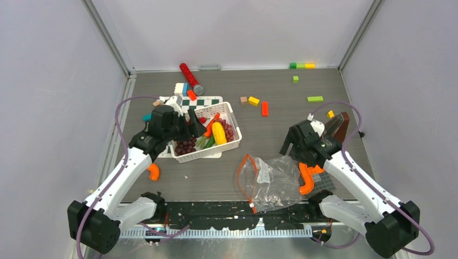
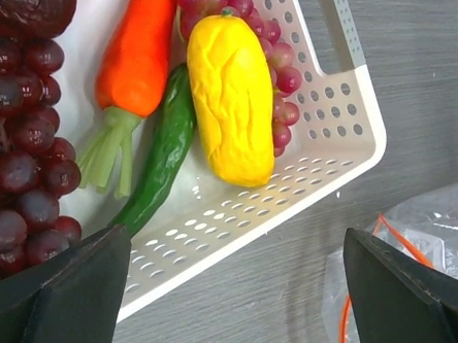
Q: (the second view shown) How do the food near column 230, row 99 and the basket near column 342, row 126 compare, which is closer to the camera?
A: the food
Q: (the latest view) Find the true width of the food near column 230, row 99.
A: 4.9 cm
